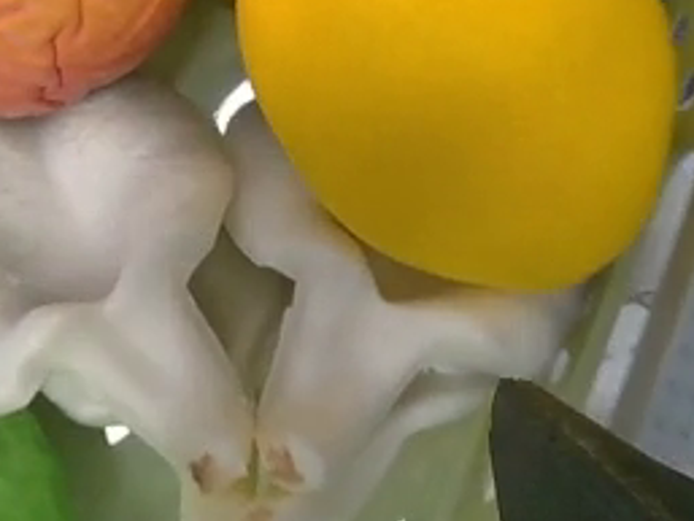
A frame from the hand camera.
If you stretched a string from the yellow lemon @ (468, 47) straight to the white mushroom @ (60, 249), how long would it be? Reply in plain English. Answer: The white mushroom @ (60, 249) lies at a distance from the yellow lemon @ (468, 47) of about 3.7 inches.
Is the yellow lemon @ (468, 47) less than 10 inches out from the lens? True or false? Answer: True.
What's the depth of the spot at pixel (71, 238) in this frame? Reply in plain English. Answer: In camera coordinates, the spot at pixel (71, 238) has a depth of 8.1 inches.
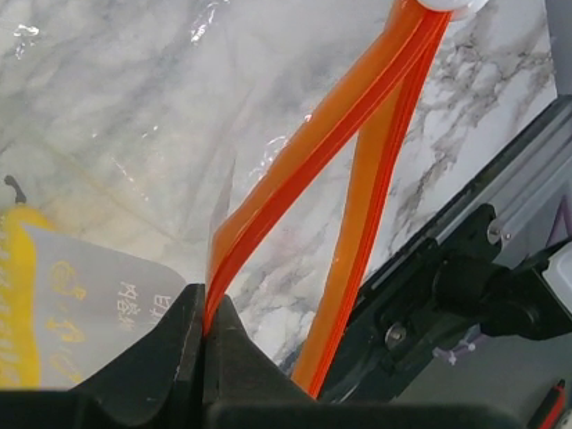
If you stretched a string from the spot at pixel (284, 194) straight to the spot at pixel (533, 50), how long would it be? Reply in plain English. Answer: The spot at pixel (533, 50) lies at a distance from the spot at pixel (284, 194) of about 23.9 inches.
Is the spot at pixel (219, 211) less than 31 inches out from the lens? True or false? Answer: True.
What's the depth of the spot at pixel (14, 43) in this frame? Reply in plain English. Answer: In camera coordinates, the spot at pixel (14, 43) has a depth of 11.6 inches.
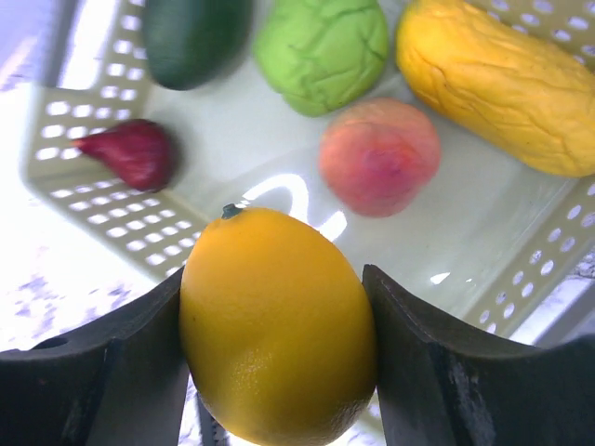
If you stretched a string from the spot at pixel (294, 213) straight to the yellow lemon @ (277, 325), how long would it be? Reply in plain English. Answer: The yellow lemon @ (277, 325) lies at a distance from the spot at pixel (294, 213) of about 6.6 inches.
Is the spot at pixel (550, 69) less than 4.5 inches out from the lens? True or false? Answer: False.
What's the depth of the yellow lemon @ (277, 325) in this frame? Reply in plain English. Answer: In camera coordinates, the yellow lemon @ (277, 325) has a depth of 3.6 inches.
